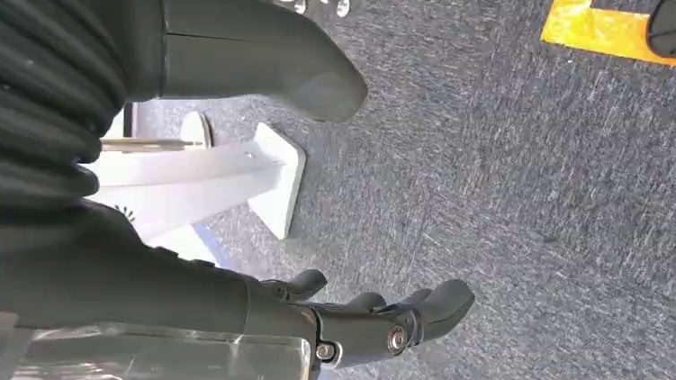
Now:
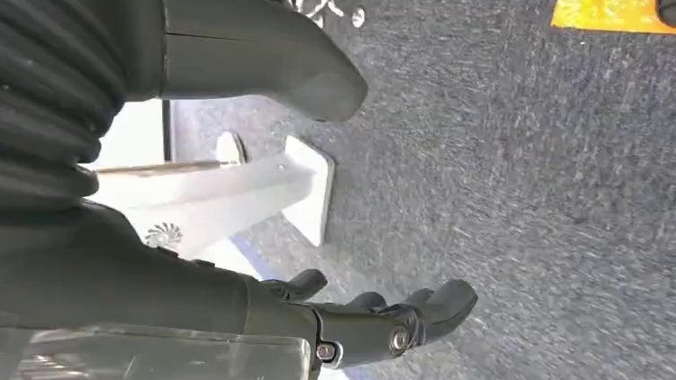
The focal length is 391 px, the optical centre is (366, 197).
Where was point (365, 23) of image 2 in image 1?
[350, 14]
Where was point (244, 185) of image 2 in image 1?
[209, 170]
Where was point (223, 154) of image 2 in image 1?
[188, 134]
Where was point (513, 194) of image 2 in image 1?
[487, 206]
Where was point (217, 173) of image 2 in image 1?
[181, 156]
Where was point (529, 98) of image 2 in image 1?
[512, 111]
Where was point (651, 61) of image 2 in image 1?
[635, 88]
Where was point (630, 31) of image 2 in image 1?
[618, 55]
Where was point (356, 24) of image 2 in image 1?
[340, 14]
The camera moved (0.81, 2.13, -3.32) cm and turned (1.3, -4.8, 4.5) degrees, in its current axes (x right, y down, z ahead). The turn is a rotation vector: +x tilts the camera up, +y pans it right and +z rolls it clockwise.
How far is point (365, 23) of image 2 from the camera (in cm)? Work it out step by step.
Match in image 1: (350, 14)
Lens distortion: small
Without the rotation = (350, 14) rotated by (-1.3, 4.8, -4.5) degrees = (369, 25)
Parallax in x = 369 - 365 = 4 px, too small to triangulate
Depth by eye ≈ 102.9 cm
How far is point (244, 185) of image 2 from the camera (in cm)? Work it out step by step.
Match in image 1: (209, 170)
Lens distortion: small
Without the rotation = (209, 170) rotated by (-1.3, 4.8, -4.5) degrees = (245, 190)
Parallax in y = 190 - 185 = 5 px, too small to triangulate
Depth by eye ≈ 116.0 cm
